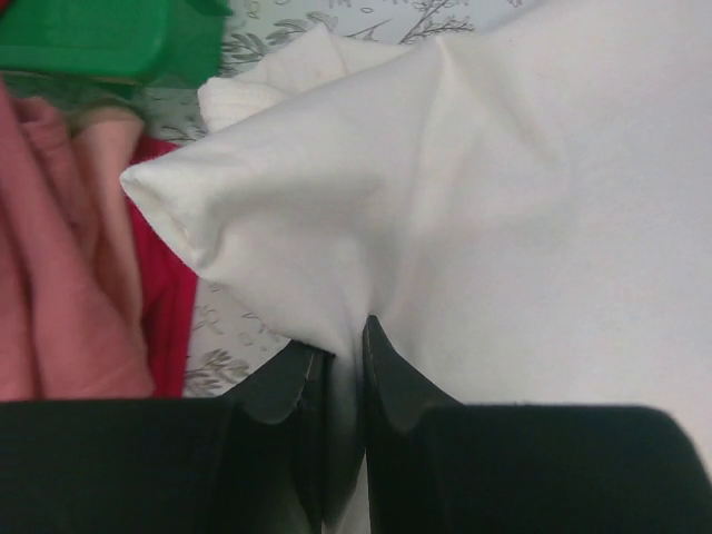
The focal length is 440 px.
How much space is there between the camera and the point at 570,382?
6.77 inches

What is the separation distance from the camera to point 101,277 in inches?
8.07

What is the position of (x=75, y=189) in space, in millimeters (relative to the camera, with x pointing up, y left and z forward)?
(36, 121, 192)

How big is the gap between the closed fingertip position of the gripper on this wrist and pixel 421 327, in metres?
0.029

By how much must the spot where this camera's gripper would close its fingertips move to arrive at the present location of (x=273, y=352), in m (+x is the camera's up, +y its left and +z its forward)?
(-0.026, 0.039, 0.087)

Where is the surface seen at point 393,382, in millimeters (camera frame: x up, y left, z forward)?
(-22, -9, 87)

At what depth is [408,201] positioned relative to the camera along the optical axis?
0.472 feet

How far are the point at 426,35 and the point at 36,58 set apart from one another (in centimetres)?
18.0

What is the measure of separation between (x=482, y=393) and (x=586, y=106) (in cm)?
11.2

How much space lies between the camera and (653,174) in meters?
0.157

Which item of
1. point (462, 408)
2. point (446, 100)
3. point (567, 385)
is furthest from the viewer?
point (567, 385)

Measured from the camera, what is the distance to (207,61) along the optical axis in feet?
0.737

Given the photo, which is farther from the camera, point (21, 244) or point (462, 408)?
point (21, 244)

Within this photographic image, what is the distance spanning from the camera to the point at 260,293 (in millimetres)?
103

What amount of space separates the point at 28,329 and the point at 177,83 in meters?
0.139

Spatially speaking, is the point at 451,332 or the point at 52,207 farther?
the point at 52,207

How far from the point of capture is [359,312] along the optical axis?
0.129 m

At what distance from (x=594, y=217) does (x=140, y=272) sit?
8.36 inches

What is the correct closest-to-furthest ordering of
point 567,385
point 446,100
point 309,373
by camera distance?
1. point 309,373
2. point 446,100
3. point 567,385

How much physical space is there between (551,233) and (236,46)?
0.619ft

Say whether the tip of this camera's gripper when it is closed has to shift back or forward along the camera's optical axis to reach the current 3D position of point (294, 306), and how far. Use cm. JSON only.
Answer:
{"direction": "back", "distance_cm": 4.4}

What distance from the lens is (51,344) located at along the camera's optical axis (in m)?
0.177

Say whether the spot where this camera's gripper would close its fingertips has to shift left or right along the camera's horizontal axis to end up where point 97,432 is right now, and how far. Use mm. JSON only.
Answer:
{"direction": "left", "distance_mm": 17}

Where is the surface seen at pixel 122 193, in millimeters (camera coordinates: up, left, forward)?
(38, 110, 212)

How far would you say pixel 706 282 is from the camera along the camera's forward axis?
169 mm

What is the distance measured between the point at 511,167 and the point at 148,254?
0.183 meters

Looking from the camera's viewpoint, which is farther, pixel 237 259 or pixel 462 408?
pixel 237 259
